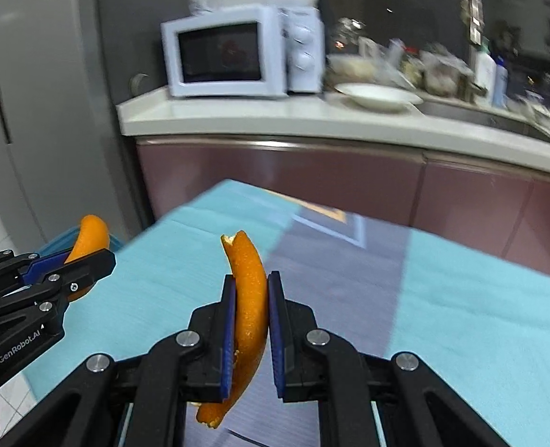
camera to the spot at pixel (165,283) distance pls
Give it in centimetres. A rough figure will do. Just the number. 32
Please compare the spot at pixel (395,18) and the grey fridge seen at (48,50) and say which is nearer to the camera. grey fridge seen at (48,50)
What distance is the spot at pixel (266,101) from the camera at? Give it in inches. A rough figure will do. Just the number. 28
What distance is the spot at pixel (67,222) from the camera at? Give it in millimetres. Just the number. 808
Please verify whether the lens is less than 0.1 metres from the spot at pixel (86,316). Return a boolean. False
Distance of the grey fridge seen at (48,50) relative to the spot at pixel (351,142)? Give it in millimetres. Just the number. 784
